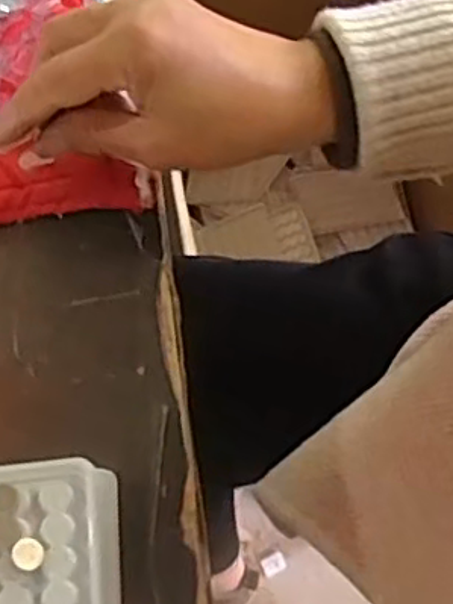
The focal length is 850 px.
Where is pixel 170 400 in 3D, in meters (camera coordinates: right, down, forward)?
(-0.024, 0.041, 0.360)

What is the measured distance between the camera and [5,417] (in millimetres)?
359

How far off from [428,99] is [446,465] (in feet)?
0.57

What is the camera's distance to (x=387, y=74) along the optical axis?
0.34 meters

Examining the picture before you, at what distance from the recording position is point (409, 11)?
0.35m

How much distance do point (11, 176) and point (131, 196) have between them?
0.191ft

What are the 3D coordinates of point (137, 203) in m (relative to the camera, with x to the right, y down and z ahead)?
(-0.042, -0.046, 0.390)

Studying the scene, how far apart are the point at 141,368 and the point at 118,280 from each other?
44 mm

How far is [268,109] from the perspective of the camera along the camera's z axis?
1.123ft

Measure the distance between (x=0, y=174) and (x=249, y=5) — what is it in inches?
23.64

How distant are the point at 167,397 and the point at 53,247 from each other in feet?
0.29

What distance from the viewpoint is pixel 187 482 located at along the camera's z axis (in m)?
0.35

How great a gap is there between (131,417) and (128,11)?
0.17m

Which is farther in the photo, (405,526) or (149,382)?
(405,526)

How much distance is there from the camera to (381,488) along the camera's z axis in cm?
41.1

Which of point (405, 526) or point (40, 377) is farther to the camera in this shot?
point (405, 526)

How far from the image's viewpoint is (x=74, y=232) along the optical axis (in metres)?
0.39

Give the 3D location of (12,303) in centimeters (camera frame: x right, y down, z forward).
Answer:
(-9.5, 0.0, 37.5)

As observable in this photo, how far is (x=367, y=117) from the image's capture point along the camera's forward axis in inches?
13.38

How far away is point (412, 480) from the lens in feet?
1.34
